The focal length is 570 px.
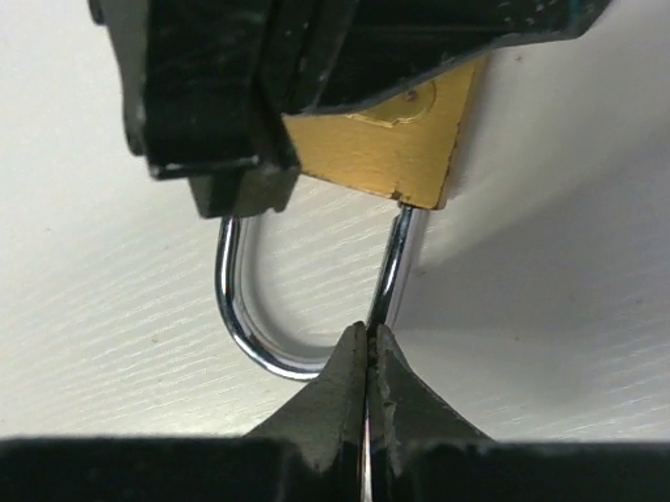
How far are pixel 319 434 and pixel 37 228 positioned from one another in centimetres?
17.2

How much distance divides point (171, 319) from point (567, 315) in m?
0.123

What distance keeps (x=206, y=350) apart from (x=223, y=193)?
0.133 metres

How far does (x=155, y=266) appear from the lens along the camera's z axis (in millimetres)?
190

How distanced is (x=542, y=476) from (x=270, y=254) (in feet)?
0.466

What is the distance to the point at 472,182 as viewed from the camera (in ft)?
0.465

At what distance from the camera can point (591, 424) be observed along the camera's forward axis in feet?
0.445

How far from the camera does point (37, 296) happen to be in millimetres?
216

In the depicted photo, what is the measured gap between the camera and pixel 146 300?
19.3 centimetres

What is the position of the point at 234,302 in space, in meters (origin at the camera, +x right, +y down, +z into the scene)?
(-0.031, 0.016, 0.176)

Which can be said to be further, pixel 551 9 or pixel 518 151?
pixel 518 151

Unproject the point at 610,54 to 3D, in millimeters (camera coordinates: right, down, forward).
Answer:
(62, -44, 125)

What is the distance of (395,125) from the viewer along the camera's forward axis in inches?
5.44

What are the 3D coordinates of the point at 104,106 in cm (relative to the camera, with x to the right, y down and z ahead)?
(-7.4, -4.7, 19.0)

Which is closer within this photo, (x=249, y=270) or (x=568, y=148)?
(x=568, y=148)

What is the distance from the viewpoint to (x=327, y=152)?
146 mm

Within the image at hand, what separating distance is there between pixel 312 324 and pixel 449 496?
0.132 metres

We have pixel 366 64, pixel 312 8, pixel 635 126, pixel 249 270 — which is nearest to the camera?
pixel 312 8

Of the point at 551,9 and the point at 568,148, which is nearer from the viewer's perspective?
the point at 551,9

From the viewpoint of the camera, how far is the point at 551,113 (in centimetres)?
13.2

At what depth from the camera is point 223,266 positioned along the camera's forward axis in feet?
0.573

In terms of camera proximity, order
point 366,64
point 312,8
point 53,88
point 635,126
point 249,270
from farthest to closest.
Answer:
point 53,88 > point 249,270 > point 635,126 > point 366,64 > point 312,8

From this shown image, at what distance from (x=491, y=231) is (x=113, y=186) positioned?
0.410 ft
